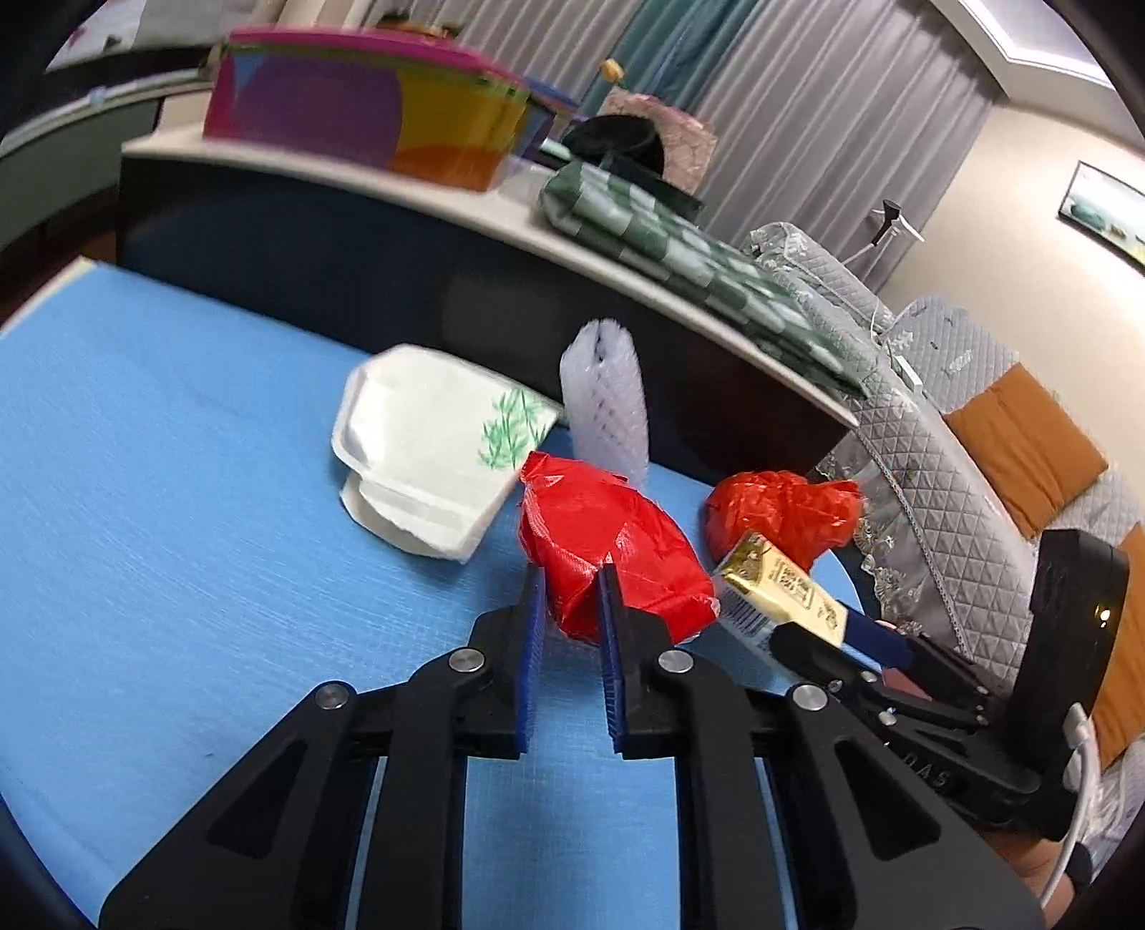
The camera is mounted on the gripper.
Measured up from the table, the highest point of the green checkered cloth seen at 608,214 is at 12.7cm.
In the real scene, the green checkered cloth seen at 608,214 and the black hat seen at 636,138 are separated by 43.5cm, point to point.
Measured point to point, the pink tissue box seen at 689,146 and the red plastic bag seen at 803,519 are 69.2cm apart.
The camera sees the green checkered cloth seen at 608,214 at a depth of 21.0cm.
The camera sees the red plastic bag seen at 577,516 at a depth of 13.9cm.
